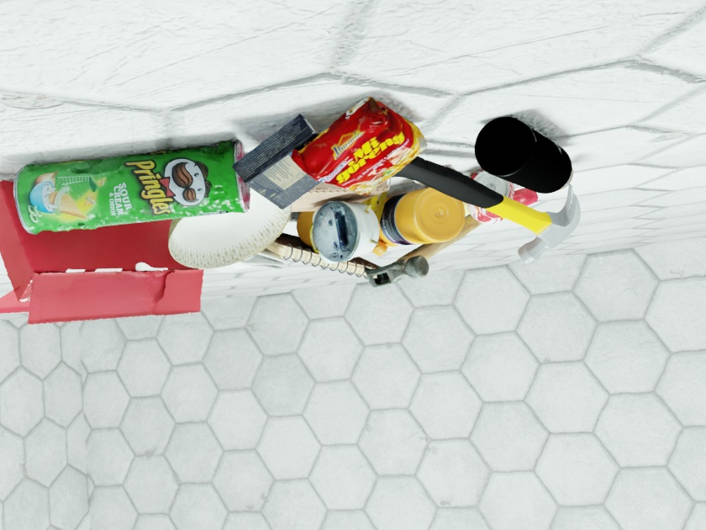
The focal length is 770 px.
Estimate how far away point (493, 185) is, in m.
1.03
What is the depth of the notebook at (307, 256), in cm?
123.9
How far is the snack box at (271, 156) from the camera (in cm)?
76.7
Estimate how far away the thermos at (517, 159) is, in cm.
87.5
